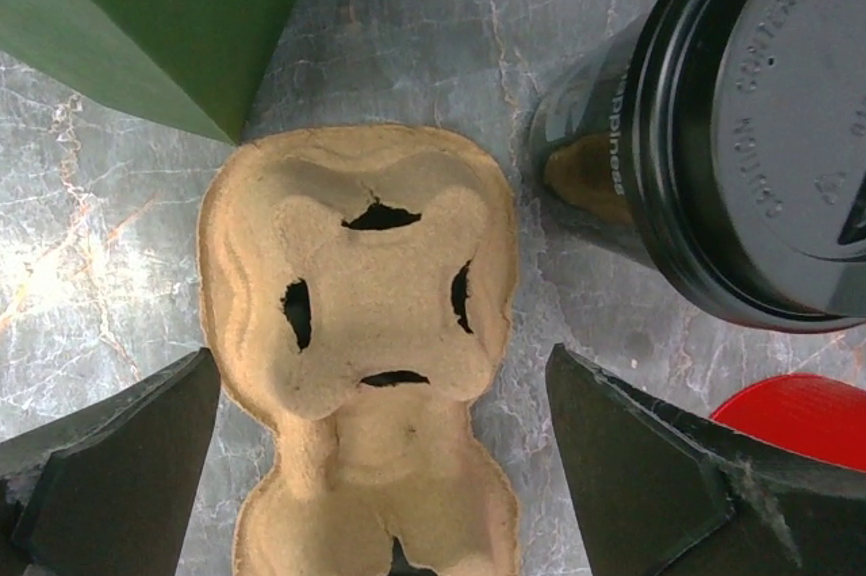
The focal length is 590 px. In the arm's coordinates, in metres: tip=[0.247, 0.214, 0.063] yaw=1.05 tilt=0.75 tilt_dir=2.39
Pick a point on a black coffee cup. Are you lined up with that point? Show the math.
Black coffee cup: at (746, 137)
Spot straight below the gripper: (373, 351)
Error right in the picture ≈ 0.059 m
Error up in the picture ≈ 0.052 m
Picture right, in the arm's axes = (cos(yaw), sin(yaw)) = (cos(1.05), sin(1.05)) = (0.498, 0.867)
Picture up, in the arm's axes = (-sin(yaw), cos(yaw)) = (-0.867, 0.498)
Move = error right · picture right + error up · picture up = 0.059 · (0.498, 0.867) + 0.052 · (-0.867, 0.498) = (-0.016, 0.077) m
New position = tip + move = (0.247, 0.214) + (-0.016, 0.077) = (0.231, 0.291) m
Distance to move = √((-0.016)² + 0.077²) = 0.079 m
Lined up (within 0.02 m)? 0.079 ≥ 0.02, so no
